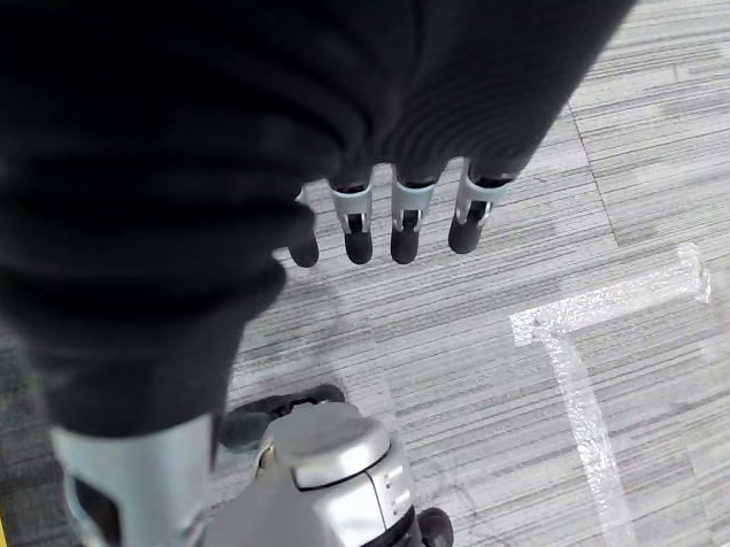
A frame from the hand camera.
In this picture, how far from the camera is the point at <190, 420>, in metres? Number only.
0.07
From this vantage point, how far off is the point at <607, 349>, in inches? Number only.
24
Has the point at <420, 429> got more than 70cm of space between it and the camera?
no
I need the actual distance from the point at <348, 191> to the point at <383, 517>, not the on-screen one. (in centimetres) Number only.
21
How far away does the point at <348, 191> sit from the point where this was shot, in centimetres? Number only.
16
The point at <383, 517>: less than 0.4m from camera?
yes
